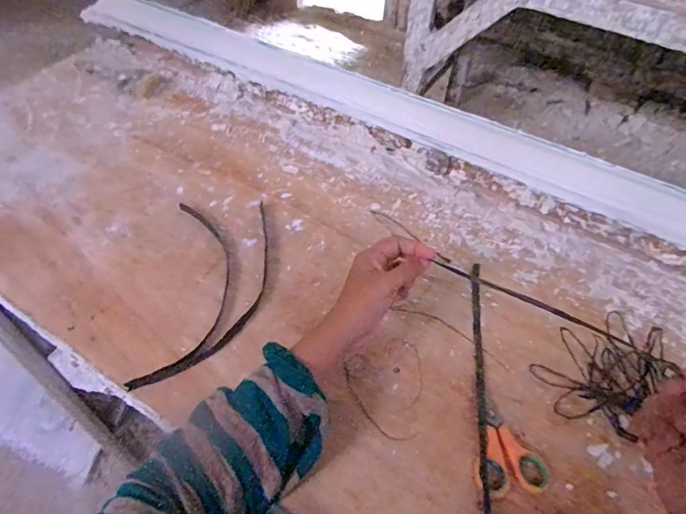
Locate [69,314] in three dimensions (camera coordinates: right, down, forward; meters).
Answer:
(-0.307, 0.065, 0.520)

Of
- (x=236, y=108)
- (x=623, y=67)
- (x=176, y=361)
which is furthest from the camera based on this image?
(x=623, y=67)

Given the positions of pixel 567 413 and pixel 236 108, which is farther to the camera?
pixel 236 108

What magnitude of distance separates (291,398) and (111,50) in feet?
2.653

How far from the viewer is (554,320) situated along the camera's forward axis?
1.808 ft

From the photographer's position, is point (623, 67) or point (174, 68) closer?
point (174, 68)

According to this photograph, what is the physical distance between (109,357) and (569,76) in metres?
2.549

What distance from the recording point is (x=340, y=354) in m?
0.437

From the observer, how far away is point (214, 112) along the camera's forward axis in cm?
77.9

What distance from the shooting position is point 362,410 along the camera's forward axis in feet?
1.555

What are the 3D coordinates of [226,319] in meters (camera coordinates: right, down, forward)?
(-0.130, 0.070, 0.524)

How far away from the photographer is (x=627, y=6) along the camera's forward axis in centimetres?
122.0

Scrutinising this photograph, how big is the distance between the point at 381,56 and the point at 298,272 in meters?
2.403

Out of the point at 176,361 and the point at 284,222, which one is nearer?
the point at 176,361

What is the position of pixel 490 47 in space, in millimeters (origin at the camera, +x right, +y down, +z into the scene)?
(775, -1106, 2536)

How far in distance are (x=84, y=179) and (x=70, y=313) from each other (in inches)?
9.28

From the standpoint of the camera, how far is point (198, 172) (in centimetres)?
69.2

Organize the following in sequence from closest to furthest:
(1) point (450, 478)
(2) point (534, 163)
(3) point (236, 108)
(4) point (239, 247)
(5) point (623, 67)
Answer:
(1) point (450, 478) → (4) point (239, 247) → (2) point (534, 163) → (3) point (236, 108) → (5) point (623, 67)

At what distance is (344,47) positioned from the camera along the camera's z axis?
256.8 cm

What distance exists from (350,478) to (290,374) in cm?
11.5

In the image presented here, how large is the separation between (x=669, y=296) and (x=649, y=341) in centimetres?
9.2

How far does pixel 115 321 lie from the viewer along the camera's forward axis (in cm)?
52.2

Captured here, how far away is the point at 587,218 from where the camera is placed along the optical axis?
633 millimetres
